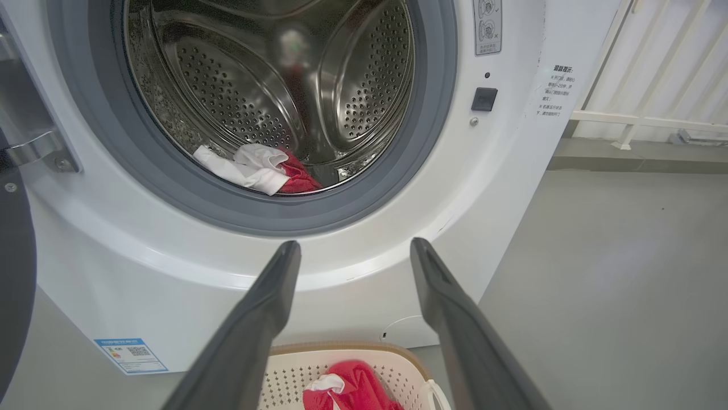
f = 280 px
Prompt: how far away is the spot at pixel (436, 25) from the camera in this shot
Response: Somewhere near 23.0 centimeters.

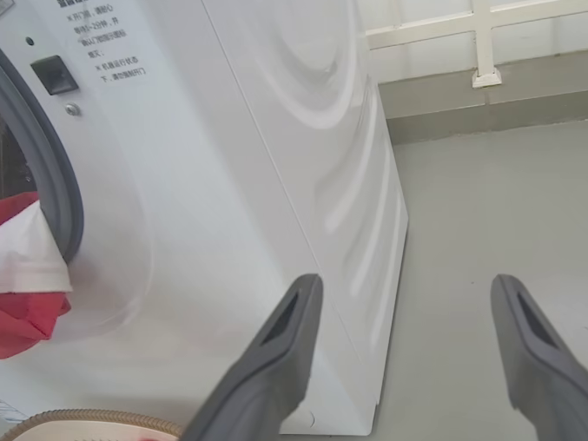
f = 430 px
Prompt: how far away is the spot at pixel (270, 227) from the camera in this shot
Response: Somewhere near 33.5 centimeters.

